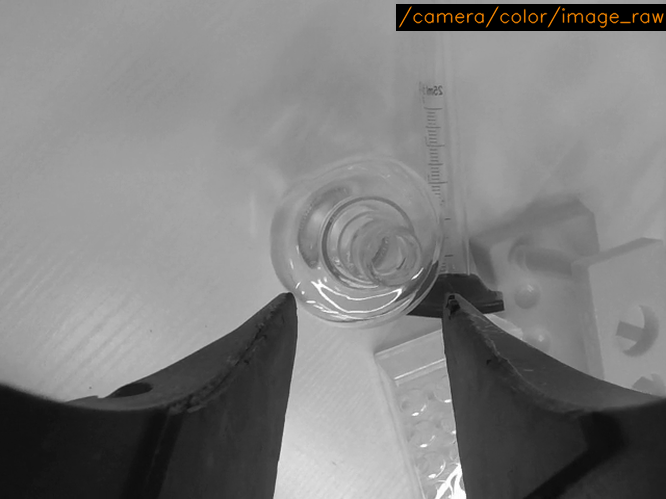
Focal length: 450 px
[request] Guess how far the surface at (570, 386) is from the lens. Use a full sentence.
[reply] The distance between the lens and the surface at (570, 386) is 7.0 centimetres.
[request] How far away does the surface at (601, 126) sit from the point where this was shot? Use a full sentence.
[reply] The camera sees the surface at (601, 126) at a depth of 26.0 centimetres.
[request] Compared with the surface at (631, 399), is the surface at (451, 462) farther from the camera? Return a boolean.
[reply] true
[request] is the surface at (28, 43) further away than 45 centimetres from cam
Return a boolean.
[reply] false
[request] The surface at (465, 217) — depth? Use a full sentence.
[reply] The range from the camera to the surface at (465, 217) is 25.0 centimetres.
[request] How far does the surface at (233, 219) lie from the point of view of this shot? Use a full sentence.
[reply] The surface at (233, 219) has a depth from the camera of 22.7 centimetres.
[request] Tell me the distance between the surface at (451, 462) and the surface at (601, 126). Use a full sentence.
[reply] Taking depth into account, the surface at (451, 462) and the surface at (601, 126) are 22.4 centimetres apart.
